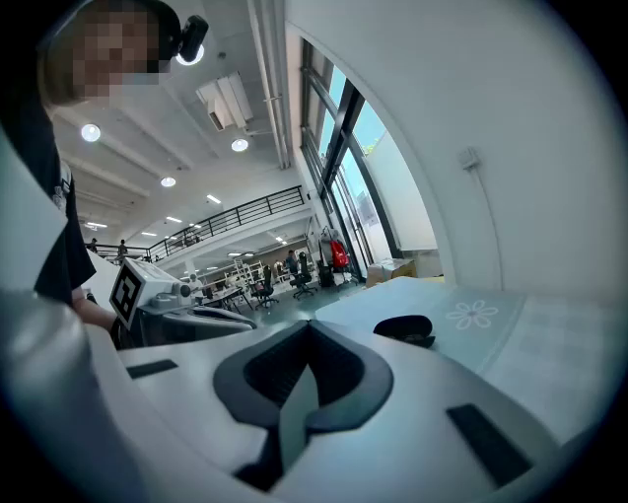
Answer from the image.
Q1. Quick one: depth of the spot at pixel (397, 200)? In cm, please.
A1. It's roughly 147.8 centimetres from the lens.

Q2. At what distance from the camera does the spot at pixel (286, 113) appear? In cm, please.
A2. The depth is 308.9 centimetres.

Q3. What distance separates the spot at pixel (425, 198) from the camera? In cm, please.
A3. Roughly 75.2 centimetres from the viewpoint.

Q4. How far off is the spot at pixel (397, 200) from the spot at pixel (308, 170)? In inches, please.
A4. About 145.3 inches apart.

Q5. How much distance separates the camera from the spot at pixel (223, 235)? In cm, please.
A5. It's 449.9 centimetres away.

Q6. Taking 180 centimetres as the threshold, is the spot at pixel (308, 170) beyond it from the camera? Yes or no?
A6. Yes

